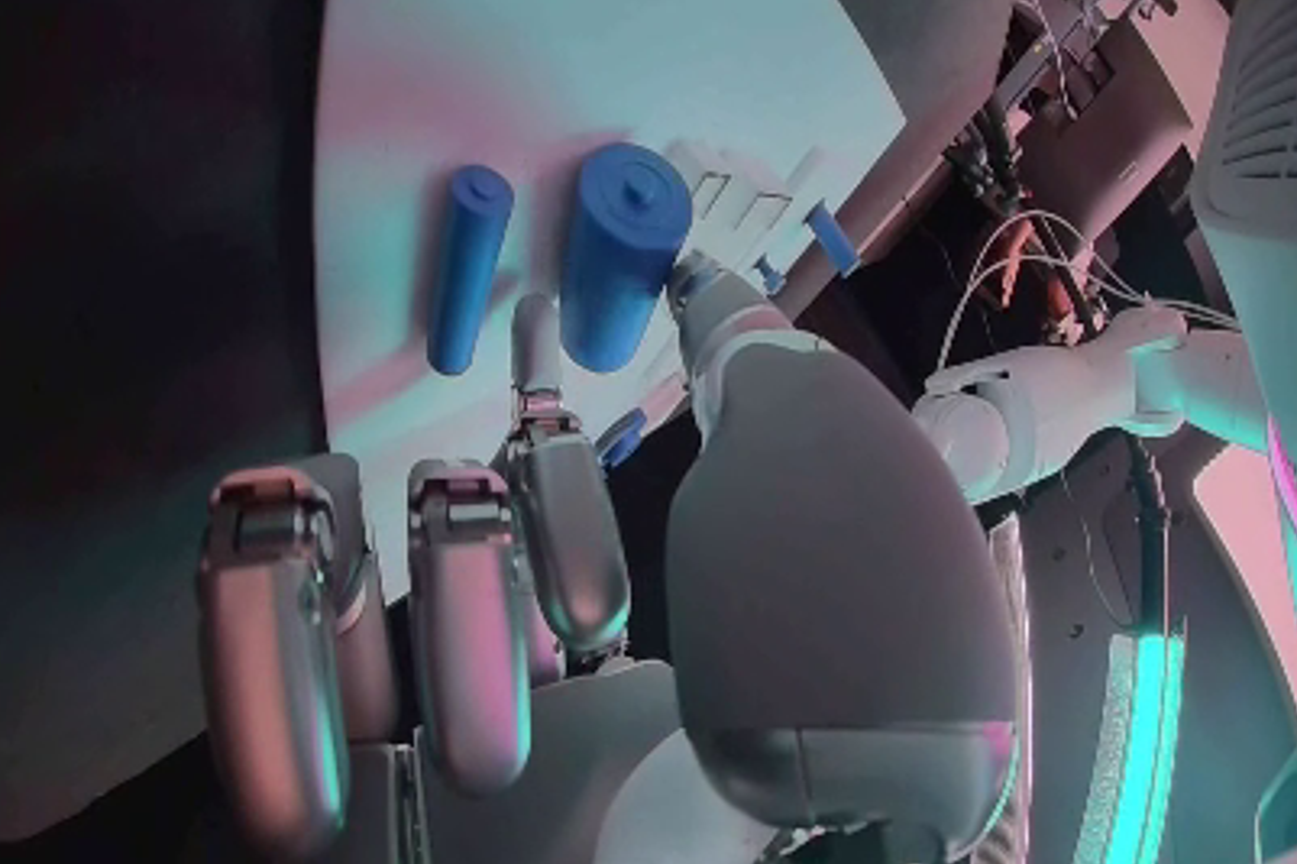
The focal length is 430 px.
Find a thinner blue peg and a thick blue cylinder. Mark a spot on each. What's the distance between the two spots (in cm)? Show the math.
Thinner blue peg: at (467, 266), depth: about 8.9 cm
Thick blue cylinder: at (622, 250), depth: about 10.9 cm
Difference in the image plane: about 3.5 cm
Depth difference = 10.9 - 8.9 = 2.0 cm
Total distance = sqrt(difference in the image plane^2 + depth difference^2) = sqrt(3.5^2 + 2.0^2) = 4.0 cm
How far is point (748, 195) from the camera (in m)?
0.157
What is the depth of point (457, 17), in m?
0.063
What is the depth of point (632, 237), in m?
0.107
